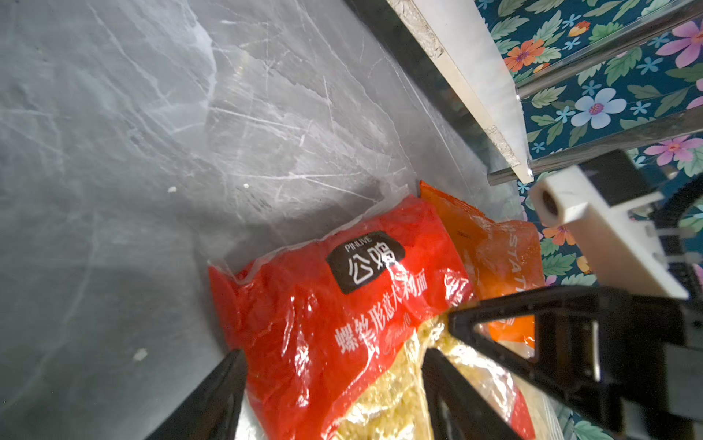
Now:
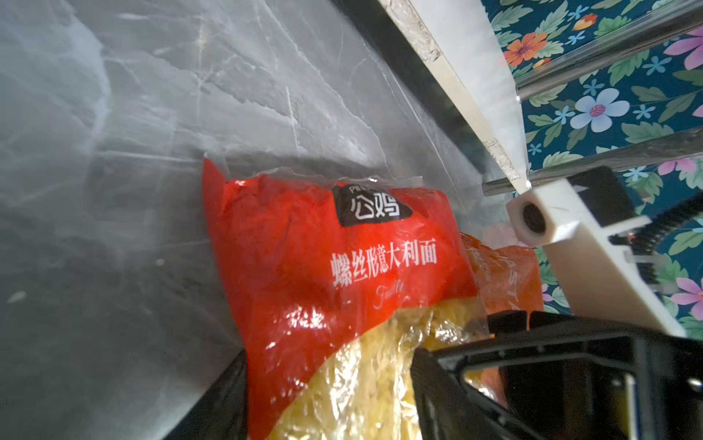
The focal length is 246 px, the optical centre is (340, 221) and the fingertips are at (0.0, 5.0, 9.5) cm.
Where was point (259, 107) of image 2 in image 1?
[305, 89]
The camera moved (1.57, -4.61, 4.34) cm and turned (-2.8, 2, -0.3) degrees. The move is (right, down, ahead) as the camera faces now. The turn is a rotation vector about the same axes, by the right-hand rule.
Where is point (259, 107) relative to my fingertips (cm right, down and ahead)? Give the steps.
Same point in image 1: (305, 89)
Lens distortion: small
Corrected for the turn = (305, 89) rotated by (2.8, -2, 0.3) degrees = (296, 72)
Disparity in x = 296 - 259 = 37 px
Pixels from centre = 296 - 340 = -44 px
Depth = (focal length × move right - pixels from centre × move ahead) / disparity = (246 × 1.57 - (-44) × 4.34) / 37 = (386.22 - (-190.96)) / 37 = 577.18 / 37 = 15.6 cm
Right of the camera ≈ -5.1 cm
Down from the camera ≈ -6.8 cm
From the fingertips = (right, down, depth) - fingertips = (-5.1, -6.8, 15.6) - (0.0, 5.0, 9.5) = (-5.1, -11.8, 6.1) cm
Would closing now pinch that exact spot? no
